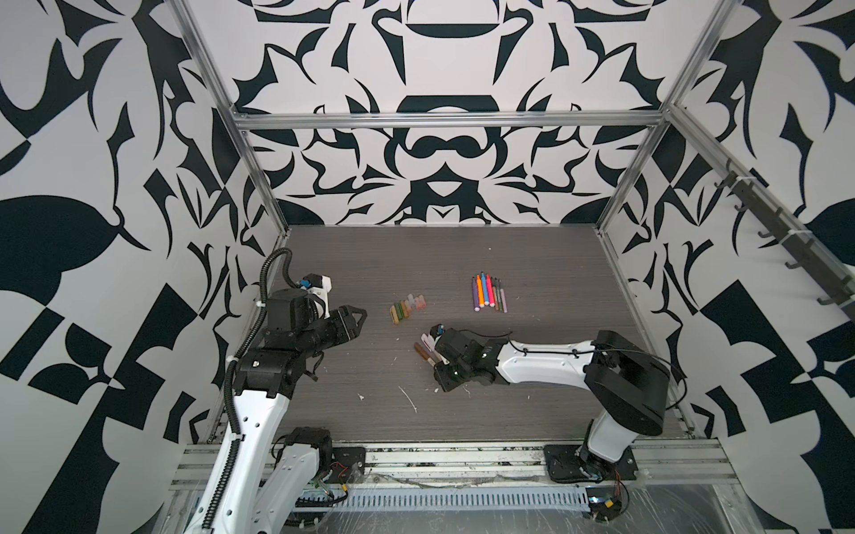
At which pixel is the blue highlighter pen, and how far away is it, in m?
(486, 302), 1.019 m
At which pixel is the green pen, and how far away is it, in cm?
(498, 284), 105.9 cm
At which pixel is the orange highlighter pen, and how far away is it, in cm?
(480, 300), 102.1 cm
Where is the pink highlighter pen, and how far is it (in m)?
(491, 302), 1.018 m
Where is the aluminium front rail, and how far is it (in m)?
(384, 464), 0.764 m
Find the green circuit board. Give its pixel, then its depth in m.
(604, 501), 0.715 m
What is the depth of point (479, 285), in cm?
105.9
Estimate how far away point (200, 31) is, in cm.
79.3
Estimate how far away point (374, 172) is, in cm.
110.0
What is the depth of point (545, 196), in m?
1.181
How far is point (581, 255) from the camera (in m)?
1.168
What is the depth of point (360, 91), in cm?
89.5
